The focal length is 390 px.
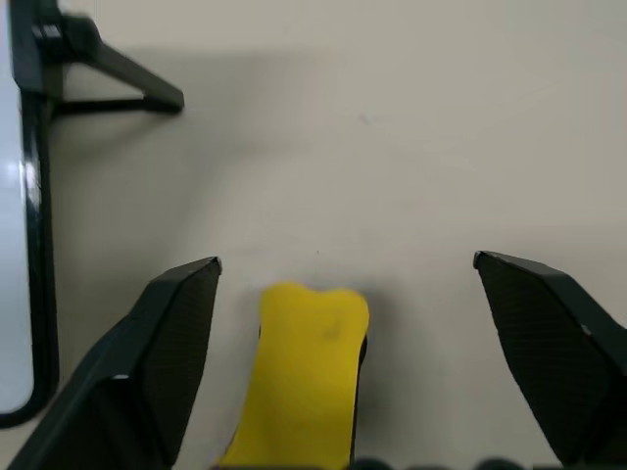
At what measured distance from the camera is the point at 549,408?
2.89 inches

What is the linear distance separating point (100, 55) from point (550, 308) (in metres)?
0.131

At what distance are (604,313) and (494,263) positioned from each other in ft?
0.090

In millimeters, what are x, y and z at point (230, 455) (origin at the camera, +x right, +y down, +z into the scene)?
(-17, 49, 85)

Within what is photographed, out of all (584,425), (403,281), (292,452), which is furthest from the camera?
(403,281)

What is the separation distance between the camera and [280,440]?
95 mm

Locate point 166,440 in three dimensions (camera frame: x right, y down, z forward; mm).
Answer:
(-25, 36, 68)

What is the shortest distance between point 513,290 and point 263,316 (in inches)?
2.60

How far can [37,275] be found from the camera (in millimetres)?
100

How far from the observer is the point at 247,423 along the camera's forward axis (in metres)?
0.094

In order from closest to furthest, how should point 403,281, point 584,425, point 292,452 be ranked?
point 584,425, point 292,452, point 403,281

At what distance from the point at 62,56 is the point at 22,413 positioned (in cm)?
9.6

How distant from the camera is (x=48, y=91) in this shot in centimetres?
10.5

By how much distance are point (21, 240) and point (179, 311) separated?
2.34 inches

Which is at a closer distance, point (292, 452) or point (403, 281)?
point (292, 452)

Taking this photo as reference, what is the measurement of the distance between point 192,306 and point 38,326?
0.051 metres

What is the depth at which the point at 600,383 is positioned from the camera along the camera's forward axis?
0.062 metres

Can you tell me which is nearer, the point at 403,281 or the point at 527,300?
the point at 527,300

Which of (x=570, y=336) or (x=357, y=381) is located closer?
(x=570, y=336)

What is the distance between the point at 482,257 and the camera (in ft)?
0.328

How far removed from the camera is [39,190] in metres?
0.103

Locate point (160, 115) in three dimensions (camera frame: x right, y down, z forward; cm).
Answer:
(-5.9, -4.8, 15.4)

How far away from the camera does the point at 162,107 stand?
156mm
